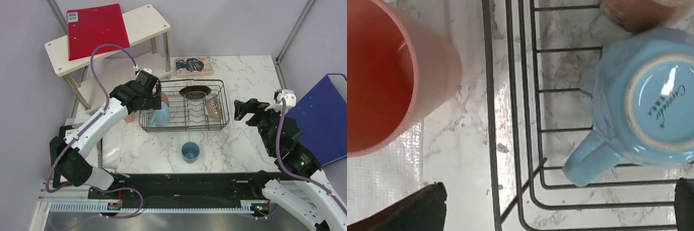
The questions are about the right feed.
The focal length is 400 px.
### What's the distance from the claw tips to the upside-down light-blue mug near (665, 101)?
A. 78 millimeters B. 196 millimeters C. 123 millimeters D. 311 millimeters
A

